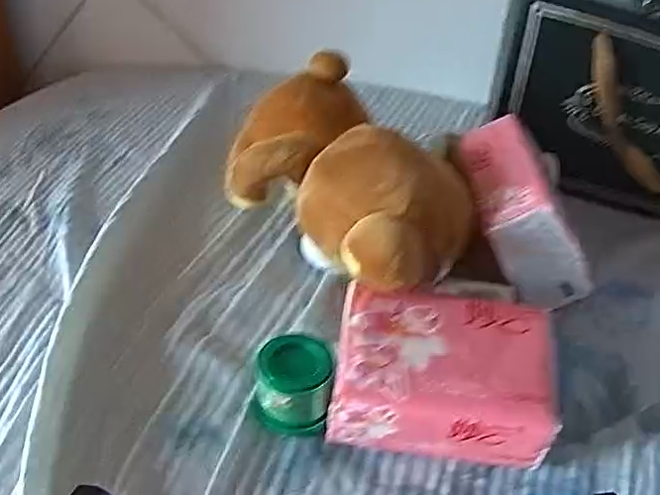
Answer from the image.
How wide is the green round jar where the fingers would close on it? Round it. 4 cm
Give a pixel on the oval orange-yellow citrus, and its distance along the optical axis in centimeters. not found
